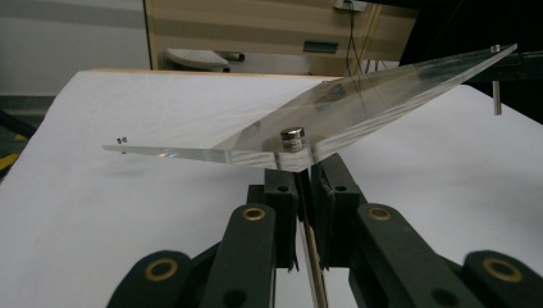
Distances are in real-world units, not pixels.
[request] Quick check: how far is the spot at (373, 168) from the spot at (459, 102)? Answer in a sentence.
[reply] I get 13.9 inches.
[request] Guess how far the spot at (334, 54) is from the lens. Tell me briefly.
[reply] About 61.8 inches.
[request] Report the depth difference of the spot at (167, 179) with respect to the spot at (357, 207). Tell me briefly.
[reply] Around 7.6 inches deeper.
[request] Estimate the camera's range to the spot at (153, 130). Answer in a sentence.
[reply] The spot at (153, 130) sits about 12.8 inches away.
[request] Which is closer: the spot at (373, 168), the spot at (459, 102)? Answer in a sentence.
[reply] The spot at (373, 168) is in front.
